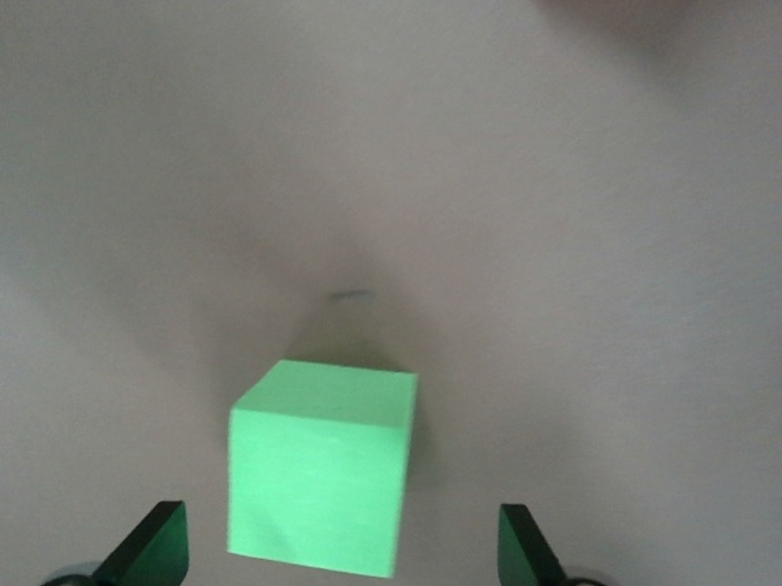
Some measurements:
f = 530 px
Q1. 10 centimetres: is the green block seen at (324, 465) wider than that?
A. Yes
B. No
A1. B.

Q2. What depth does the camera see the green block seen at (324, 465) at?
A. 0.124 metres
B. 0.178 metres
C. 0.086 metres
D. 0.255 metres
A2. B.

